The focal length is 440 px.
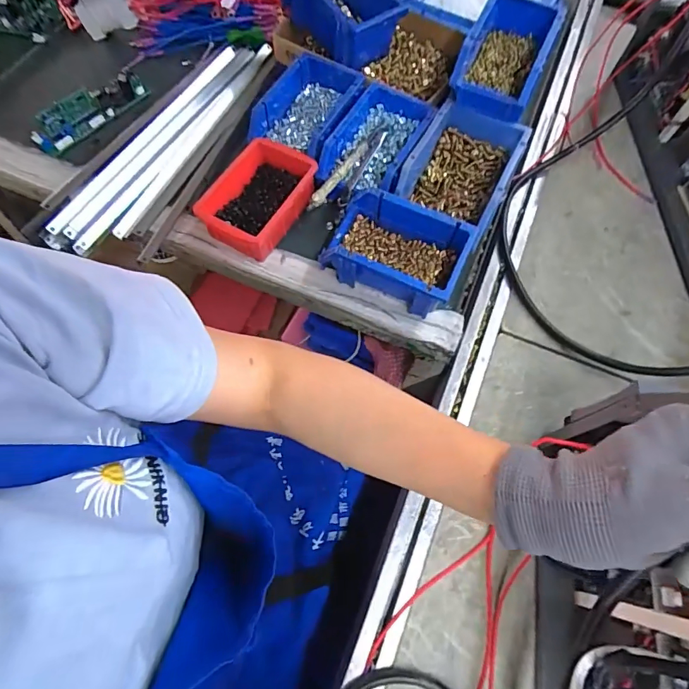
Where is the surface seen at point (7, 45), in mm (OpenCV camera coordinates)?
(-621, -551, 810)

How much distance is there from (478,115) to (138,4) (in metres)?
0.57

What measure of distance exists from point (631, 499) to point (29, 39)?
1.12 meters

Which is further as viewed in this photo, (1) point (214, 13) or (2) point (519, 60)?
(1) point (214, 13)

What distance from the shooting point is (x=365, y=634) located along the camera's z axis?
1.425 feet

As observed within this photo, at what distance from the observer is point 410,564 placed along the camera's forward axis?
46.4 centimetres

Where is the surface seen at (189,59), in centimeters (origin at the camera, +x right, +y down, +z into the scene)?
(-24.7, -45.5, 70.2)

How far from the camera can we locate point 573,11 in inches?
31.44

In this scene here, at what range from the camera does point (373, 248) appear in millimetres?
551

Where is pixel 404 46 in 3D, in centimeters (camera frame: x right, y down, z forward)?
(9.2, -45.6, 67.3)

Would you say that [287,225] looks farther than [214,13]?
No

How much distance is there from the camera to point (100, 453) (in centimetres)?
22.4

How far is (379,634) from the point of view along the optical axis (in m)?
0.44

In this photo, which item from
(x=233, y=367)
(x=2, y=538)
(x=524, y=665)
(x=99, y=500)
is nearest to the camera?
(x=2, y=538)

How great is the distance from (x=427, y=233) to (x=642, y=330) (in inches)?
12.15

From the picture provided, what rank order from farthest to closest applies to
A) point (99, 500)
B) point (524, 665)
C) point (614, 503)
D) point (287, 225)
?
point (287, 225), point (524, 665), point (99, 500), point (614, 503)

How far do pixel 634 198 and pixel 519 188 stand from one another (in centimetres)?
17.0

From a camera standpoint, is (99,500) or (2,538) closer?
(2,538)

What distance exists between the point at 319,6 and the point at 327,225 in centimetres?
32.1

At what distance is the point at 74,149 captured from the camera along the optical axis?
0.62 meters

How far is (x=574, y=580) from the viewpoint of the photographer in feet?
1.44

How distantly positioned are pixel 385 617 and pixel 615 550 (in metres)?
0.31

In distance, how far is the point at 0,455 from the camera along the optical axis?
18.4 cm
